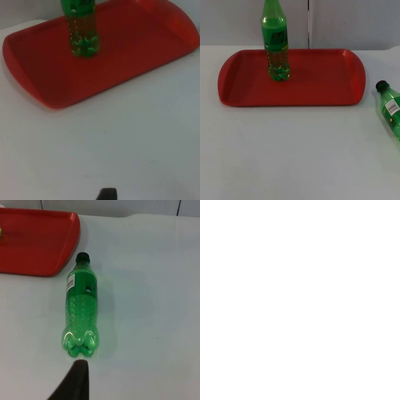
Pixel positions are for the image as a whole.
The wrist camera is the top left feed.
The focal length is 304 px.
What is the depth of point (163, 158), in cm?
46.1
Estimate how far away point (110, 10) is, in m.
0.728
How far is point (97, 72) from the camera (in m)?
0.585
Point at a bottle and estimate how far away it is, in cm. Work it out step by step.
Position in the image: (80, 29)
Edge pixels: (68, 29), (96, 26)
Apparent size = sqrt((96 - 68)^2 + (29 - 26)^2) = 28 px
Actual size: about 5.2 cm
Distance from the camera = focal length * actual size / apparent size = 304 * 5.2 / 28 = 56.5 cm
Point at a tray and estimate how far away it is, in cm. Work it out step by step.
Position in the image: (129, 54)
Edge pixels: (15, 79), (185, 13)
Apparent size = sqrt((185 - 15)^2 + (79 - 13)^2) = 182 px
Actual size: about 37.8 cm
Distance from the camera = focal length * actual size / apparent size = 304 * 37.8 / 182 = 63.1 cm
